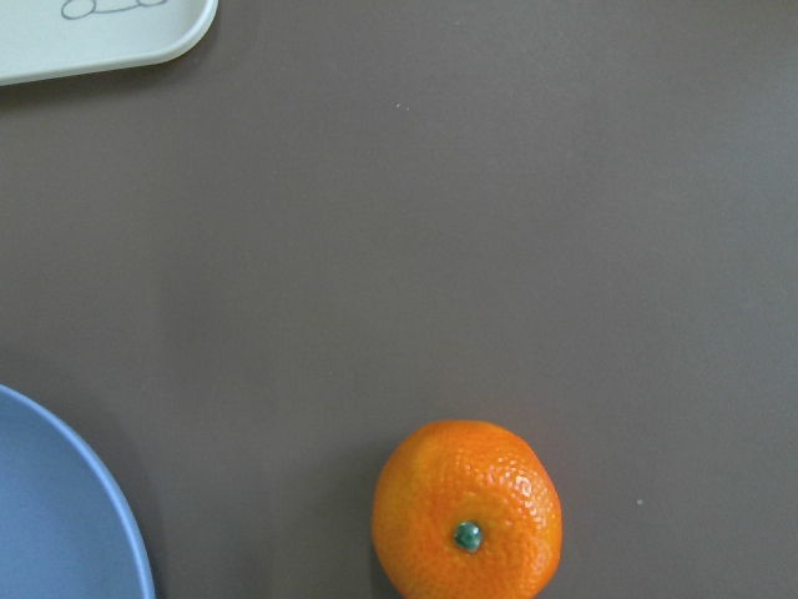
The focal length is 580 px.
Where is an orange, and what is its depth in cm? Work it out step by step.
Position in the image: (466, 521)
Endpoints: (373, 509), (560, 509)
Apparent span = 560 - 373 = 187 px
Real span ≈ 6.8 cm
Depth = focal length · real span / apparent span = 580 · 6.8 / 187 = 21.1 cm
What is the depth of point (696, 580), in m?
0.236
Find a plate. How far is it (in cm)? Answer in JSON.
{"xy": [70, 535], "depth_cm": 26.4}
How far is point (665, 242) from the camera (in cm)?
25.3
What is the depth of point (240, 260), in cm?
27.6
